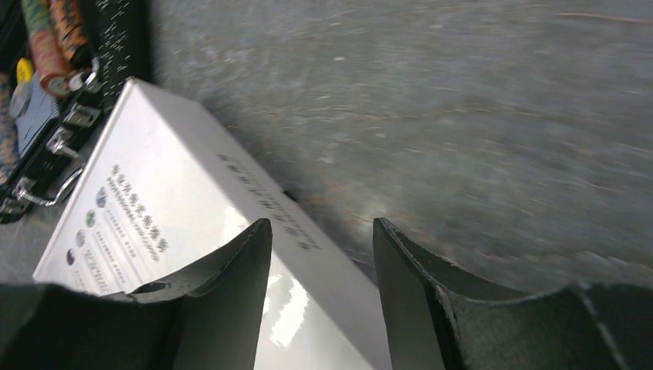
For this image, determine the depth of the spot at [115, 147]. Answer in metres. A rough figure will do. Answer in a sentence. The distance from the camera to the spot at [115, 147] is 0.24m.
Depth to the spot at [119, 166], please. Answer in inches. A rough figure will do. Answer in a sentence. Looking through the camera, the spot at [119, 166] is about 9in away.
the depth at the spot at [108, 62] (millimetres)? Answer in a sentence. Looking through the camera, the spot at [108, 62] is about 305mm away.
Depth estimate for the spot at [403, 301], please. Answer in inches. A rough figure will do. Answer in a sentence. The depth of the spot at [403, 301] is 4in.
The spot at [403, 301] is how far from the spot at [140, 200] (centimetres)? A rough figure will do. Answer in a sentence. The actual distance between the spot at [140, 200] and the spot at [403, 301] is close to 19cm.
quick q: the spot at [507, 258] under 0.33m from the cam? Yep
